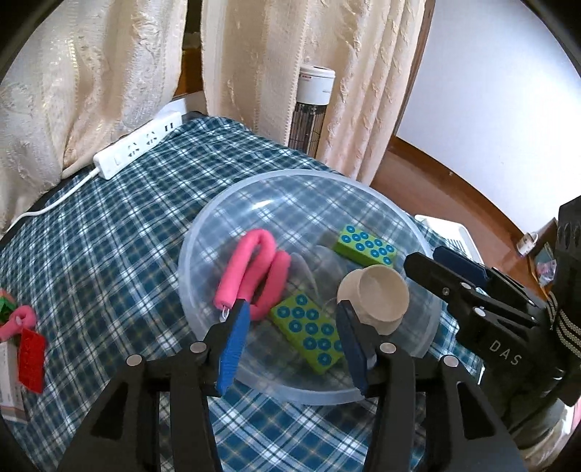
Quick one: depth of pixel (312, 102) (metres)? 0.482
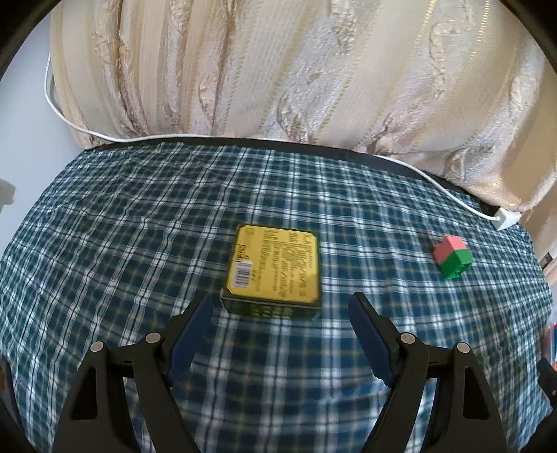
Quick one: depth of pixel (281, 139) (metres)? 0.348
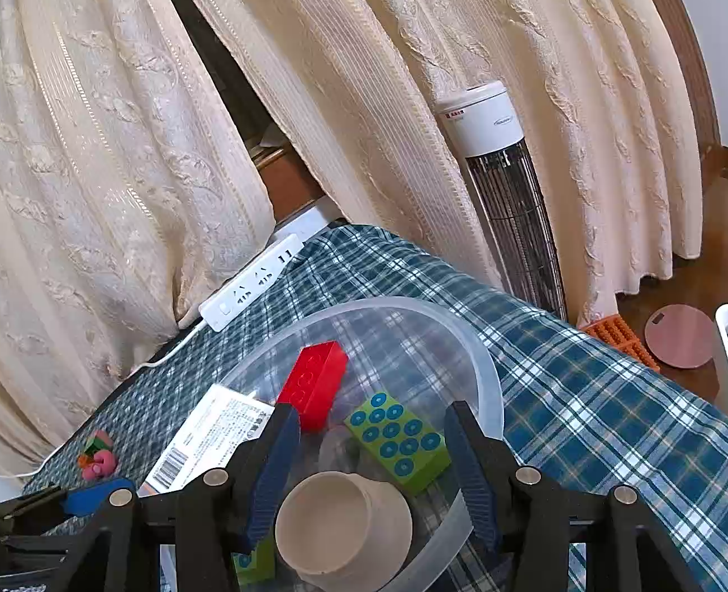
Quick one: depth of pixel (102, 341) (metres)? 0.514
